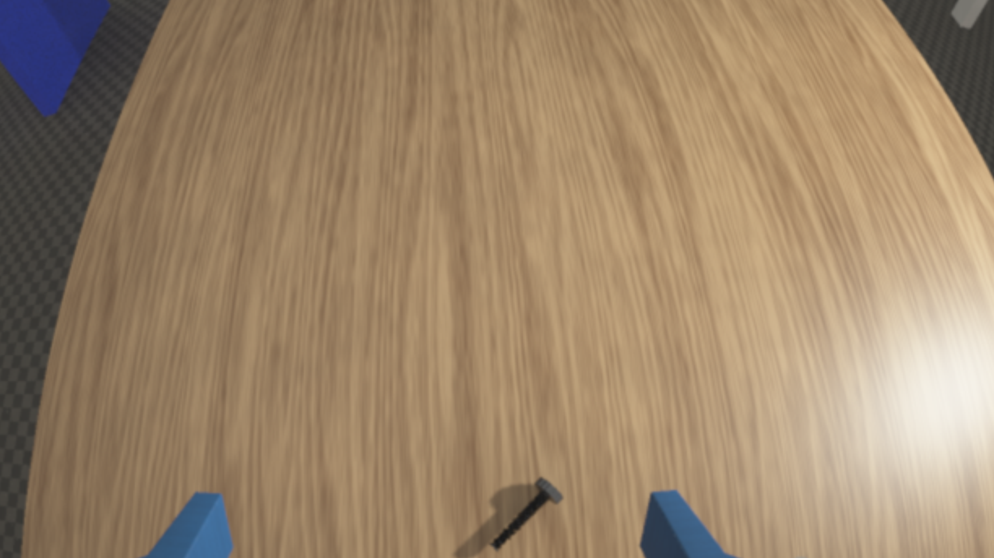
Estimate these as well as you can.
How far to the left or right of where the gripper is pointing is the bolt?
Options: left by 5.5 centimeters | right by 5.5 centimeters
right by 5.5 centimeters
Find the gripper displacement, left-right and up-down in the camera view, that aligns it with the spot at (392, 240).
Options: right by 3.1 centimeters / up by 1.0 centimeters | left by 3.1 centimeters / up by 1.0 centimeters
left by 3.1 centimeters / up by 1.0 centimeters
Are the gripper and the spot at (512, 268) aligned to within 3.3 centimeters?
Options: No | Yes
No
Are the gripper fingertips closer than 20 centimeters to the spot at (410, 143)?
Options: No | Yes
No
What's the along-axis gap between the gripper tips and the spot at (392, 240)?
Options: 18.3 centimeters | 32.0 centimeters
32.0 centimeters
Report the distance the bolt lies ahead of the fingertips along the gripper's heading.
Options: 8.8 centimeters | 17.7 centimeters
17.7 centimeters
